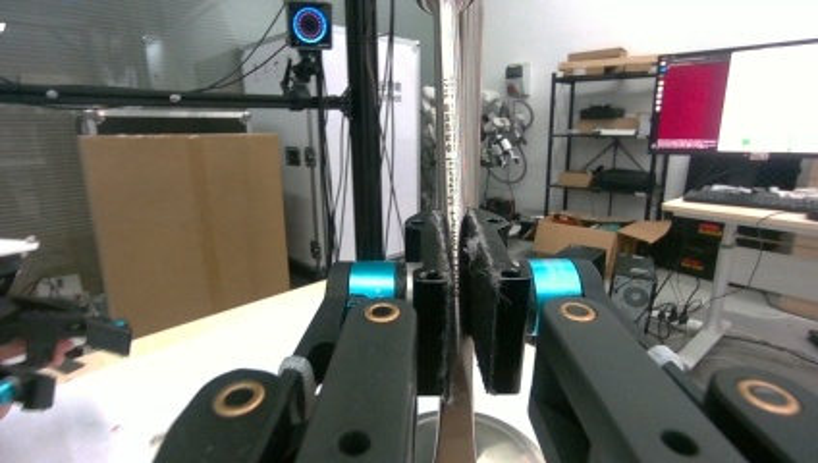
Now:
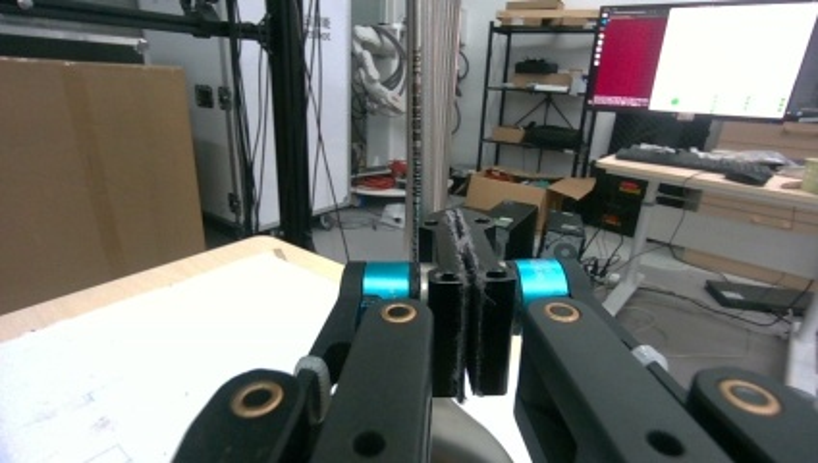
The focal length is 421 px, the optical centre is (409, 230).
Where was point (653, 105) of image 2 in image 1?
[721, 146]
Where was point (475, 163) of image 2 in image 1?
[543, 208]
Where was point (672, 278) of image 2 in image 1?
[766, 327]
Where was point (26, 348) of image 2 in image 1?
[184, 351]
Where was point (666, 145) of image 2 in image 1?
[741, 186]
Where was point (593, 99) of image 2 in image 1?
[656, 143]
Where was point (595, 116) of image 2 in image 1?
[667, 159]
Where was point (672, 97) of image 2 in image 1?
[742, 137]
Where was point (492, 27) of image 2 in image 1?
[555, 78]
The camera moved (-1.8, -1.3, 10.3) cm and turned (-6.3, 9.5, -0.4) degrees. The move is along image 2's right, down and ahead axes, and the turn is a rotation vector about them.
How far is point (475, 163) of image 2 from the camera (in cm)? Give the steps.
Match in image 1: (543, 208)
Lens distortion: small
Corrected for the turn = (543, 208) rotated by (6.3, -9.5, 0.4) degrees = (471, 163)
Disparity in x = 471 - 475 = -4 px, too small to triangulate
Depth by eye ≈ 320.8 cm
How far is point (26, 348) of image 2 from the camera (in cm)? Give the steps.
Match in image 1: (184, 351)
Lens distortion: small
Corrected for the turn = (184, 351) rotated by (6.3, -9.5, 0.4) degrees = (92, 311)
Disparity in x = 92 - 26 = 66 px
Pixels from centre = 92 - 409 = -317 px
Depth = (focal length * move right - pixels from centre * move ahead) / disparity = (421 * (-1.8) - (-317) * 10.3) / 66 = (-757.8 - (-3265.1)) / 66 = 2507.3 / 66 = 38.0 cm
